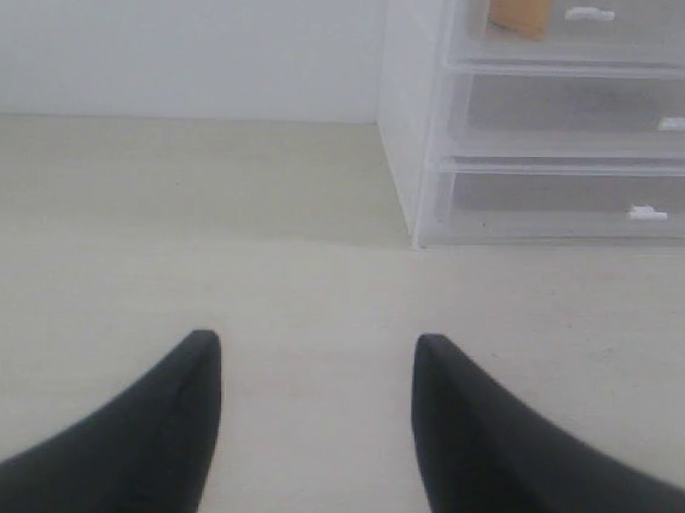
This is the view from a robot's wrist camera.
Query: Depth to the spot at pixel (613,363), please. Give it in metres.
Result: 0.393 m
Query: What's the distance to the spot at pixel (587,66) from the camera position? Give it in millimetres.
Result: 418 mm
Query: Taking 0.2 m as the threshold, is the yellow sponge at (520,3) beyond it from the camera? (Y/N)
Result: Y
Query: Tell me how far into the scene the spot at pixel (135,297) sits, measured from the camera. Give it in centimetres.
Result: 42.2 cm
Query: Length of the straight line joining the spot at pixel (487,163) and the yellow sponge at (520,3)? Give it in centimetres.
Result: 11.3 cm
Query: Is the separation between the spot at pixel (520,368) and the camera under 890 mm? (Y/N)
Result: Y
